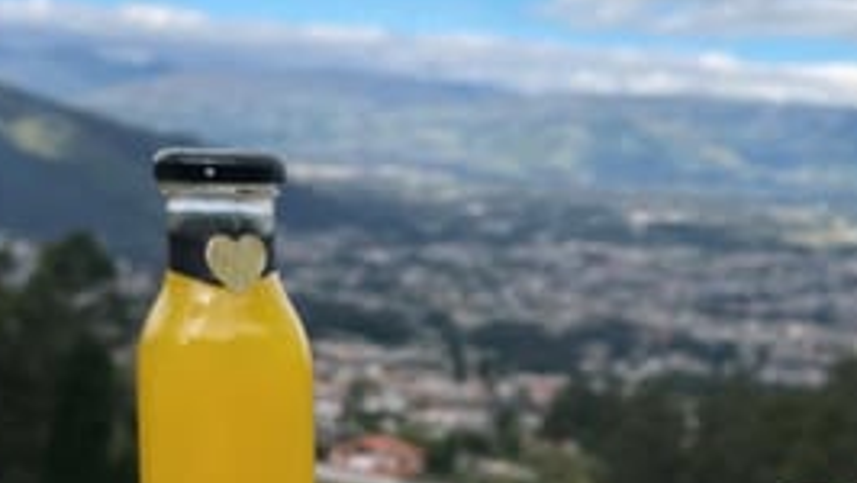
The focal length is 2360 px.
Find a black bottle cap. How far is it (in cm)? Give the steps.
Location: (217, 165)
Edges: (156, 165), (285, 169)
Span in the image = √((285 − 156)² + (169 − 165)²) = 129 px
True span ≈ 4.6 cm
Distance from the camera = focal length × true span / span in the image = 2360 × 4.6 / 129 = 84.2 cm
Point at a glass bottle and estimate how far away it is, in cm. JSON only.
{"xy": [223, 381], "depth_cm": 89.2}
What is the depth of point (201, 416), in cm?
89.2
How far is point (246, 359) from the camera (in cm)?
89.4
